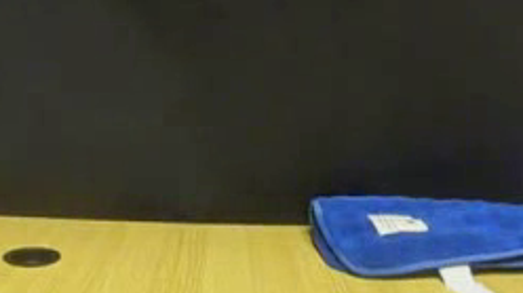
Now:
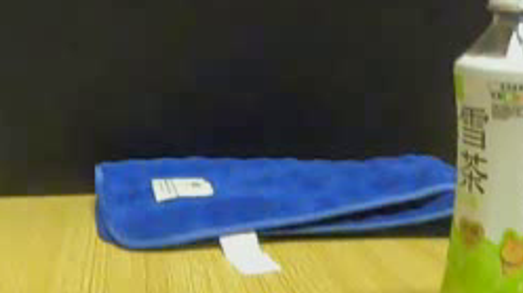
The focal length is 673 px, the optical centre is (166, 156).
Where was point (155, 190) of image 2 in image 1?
[374, 225]
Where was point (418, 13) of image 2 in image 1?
out of view
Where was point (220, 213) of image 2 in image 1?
[436, 248]
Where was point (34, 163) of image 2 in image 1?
[246, 193]
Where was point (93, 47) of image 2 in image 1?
[323, 91]
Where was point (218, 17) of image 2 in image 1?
[434, 71]
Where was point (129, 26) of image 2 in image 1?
[357, 74]
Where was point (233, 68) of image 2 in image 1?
[443, 117]
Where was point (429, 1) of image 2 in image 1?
out of view
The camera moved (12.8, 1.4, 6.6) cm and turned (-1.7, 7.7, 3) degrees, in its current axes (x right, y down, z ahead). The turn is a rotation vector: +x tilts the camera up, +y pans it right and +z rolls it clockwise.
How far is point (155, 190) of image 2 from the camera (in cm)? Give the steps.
Match in image 1: (374, 225)
Lens distortion: too large to triangulate
Depth ≈ 59.9 cm
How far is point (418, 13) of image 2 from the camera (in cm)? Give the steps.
Match in image 1: out of view, so can't triangulate
Depth ≈ 57.2 cm
